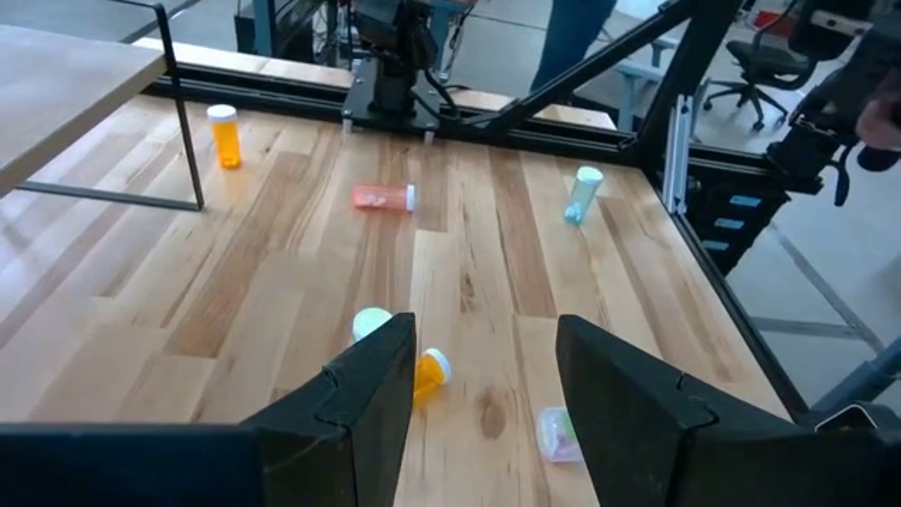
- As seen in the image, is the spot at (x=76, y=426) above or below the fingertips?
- Below
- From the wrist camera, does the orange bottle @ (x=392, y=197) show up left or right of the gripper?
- Left
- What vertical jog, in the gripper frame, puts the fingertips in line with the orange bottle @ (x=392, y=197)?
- Down 4.9 centimeters
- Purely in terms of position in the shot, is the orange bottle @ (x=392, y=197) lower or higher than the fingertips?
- Higher
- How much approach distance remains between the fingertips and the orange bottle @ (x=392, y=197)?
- 37.1 centimeters
